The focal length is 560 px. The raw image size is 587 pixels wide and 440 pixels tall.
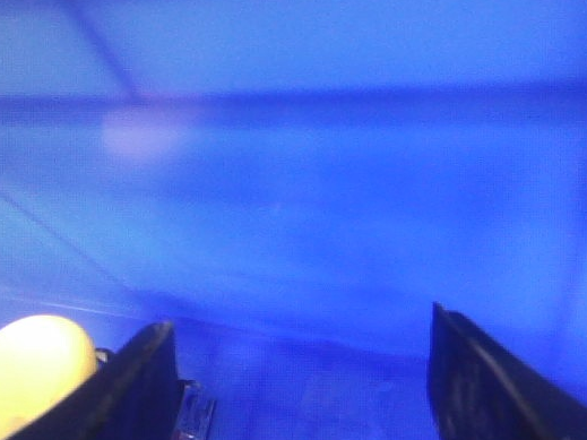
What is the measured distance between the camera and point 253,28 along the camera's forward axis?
0.076 meters

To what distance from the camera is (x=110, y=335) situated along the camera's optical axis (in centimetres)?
22.6

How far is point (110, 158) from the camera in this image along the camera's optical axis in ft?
0.386

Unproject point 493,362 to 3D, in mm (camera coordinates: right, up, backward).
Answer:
(32, -23, -91)

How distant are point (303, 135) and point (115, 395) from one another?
5.0 cm

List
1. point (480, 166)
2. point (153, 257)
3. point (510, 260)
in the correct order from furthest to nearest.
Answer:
point (153, 257) → point (510, 260) → point (480, 166)

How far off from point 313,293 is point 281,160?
63 mm

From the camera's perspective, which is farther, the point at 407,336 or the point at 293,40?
the point at 407,336

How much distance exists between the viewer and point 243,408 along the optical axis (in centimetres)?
19.5

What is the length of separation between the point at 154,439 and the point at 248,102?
6.1cm

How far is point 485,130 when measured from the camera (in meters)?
0.082

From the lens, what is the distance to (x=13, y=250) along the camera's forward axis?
192 mm

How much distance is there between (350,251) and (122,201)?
56 millimetres

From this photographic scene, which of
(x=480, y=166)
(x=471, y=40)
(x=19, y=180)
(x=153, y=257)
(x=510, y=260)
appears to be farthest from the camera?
(x=153, y=257)

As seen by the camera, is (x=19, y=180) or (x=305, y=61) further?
(x=19, y=180)

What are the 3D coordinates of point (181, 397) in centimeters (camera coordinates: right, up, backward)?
(-4.0, -6.4, -20.3)

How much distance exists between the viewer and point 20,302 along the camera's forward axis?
9.71 inches

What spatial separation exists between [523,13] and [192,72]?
0.048m

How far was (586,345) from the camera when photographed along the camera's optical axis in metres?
0.139

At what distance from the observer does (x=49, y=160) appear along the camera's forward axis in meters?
0.126

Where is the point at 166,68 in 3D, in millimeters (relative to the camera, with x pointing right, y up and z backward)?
(-20, 24, -87)

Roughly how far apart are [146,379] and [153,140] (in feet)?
0.144

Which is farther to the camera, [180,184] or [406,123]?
[180,184]
